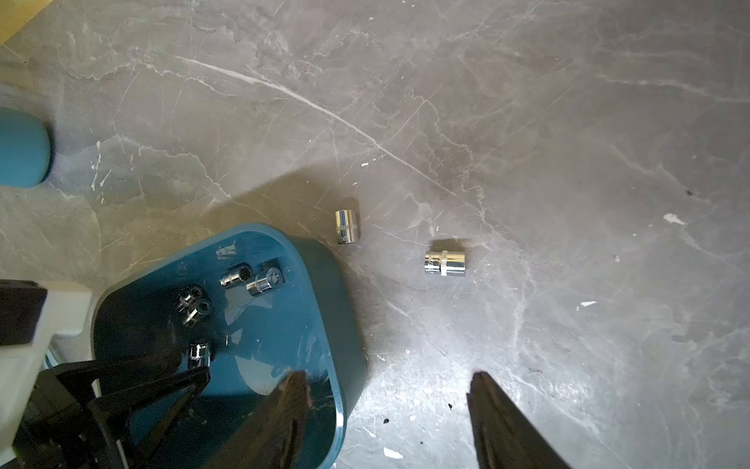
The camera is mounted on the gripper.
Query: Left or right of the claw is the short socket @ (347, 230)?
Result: Left
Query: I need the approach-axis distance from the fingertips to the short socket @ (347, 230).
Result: Around 0.133 m
